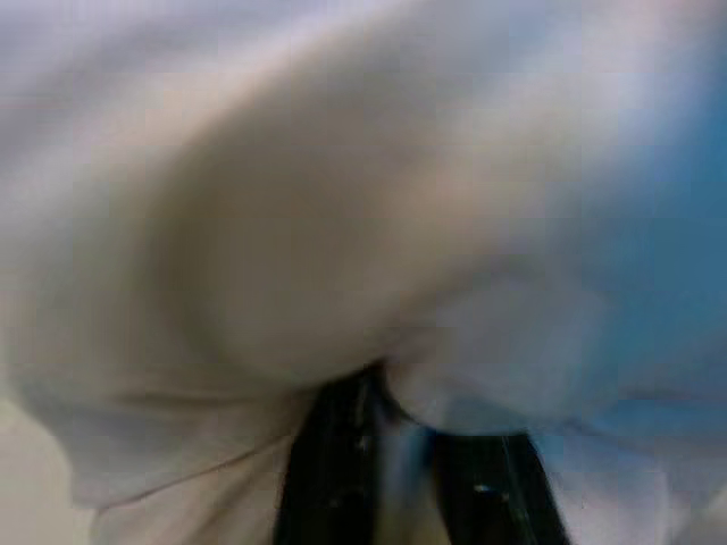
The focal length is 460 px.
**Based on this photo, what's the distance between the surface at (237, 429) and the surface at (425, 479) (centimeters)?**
3.7 centimeters

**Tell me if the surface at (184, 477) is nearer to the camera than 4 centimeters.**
Nope

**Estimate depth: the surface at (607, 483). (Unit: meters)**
0.090 meters

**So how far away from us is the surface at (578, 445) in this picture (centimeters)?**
8.6 centimeters

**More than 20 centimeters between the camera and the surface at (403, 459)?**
Nope

